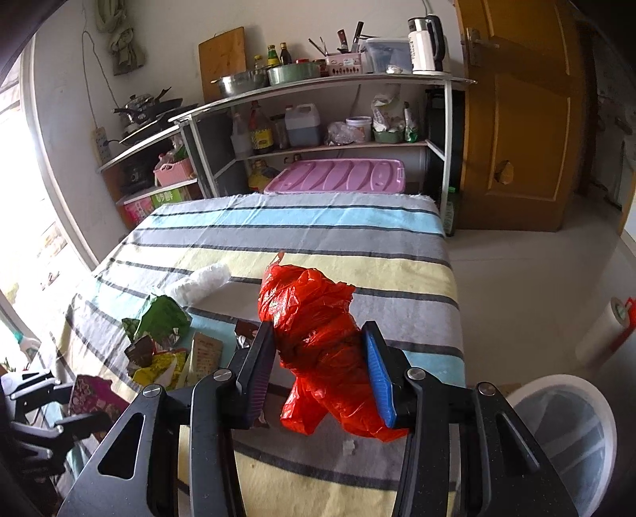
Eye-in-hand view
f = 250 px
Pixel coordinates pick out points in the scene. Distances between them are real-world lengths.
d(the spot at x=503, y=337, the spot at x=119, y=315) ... 97.8 centimetres
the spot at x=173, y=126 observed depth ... 74.8 centimetres
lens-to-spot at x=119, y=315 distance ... 23.6 centimetres
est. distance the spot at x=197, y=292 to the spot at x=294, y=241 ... 12.7 centimetres
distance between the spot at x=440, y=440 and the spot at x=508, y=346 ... 83.9 centimetres
